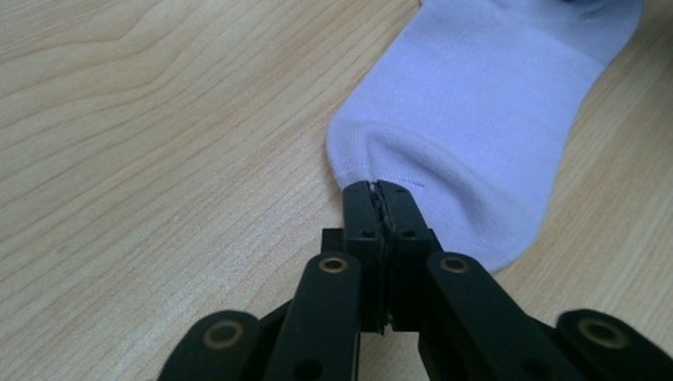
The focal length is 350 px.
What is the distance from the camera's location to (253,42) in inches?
5.48

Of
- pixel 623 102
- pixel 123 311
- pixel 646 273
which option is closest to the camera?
pixel 123 311

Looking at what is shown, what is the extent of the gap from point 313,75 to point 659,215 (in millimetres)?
146

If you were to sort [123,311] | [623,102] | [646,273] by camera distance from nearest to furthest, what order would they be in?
[123,311] < [646,273] < [623,102]

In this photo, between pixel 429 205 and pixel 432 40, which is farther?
pixel 432 40

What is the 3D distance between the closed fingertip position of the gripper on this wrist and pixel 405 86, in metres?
0.05

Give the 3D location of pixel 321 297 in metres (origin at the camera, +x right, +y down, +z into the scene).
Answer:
(-0.003, 0.019, 0.061)

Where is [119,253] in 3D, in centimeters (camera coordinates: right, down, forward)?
(-6.5, 1.9, 10.3)

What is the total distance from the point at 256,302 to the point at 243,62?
0.296ft

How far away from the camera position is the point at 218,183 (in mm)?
115

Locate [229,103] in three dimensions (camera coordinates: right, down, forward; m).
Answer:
(-0.040, -0.032, 0.127)

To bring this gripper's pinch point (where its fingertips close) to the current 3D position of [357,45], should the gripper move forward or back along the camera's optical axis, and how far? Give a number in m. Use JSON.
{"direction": "forward", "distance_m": 0.033}

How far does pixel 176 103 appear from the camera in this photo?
12.4 cm

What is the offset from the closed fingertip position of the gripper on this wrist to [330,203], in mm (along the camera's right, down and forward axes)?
(-12, -3, 3)

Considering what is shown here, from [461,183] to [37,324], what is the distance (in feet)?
0.41

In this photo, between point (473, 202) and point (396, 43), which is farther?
point (396, 43)

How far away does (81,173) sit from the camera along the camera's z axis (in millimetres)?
110

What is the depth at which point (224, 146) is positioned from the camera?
0.12 m

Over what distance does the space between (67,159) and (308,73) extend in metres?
0.09

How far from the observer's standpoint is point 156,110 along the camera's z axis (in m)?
0.12

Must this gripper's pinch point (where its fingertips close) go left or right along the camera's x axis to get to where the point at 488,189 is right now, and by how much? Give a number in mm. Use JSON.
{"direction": "right", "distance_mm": 40}

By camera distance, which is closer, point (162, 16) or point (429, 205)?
point (429, 205)

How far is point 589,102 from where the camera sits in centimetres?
15.0

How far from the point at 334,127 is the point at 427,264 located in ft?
0.22

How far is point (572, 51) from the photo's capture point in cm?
15.6

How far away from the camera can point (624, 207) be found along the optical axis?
13.2 centimetres
